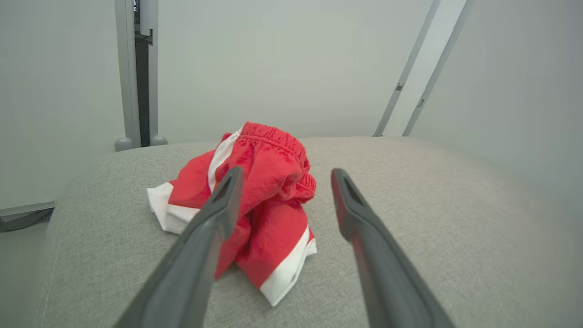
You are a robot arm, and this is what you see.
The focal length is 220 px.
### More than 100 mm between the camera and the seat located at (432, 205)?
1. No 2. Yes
2

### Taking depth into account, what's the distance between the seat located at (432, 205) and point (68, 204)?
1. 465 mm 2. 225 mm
1

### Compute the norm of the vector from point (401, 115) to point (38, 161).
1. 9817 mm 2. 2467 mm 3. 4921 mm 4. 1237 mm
4

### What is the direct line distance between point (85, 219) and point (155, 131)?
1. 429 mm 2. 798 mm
1

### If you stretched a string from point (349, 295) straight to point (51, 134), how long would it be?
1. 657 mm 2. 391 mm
1

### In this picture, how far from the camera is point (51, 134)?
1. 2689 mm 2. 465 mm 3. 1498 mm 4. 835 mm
2

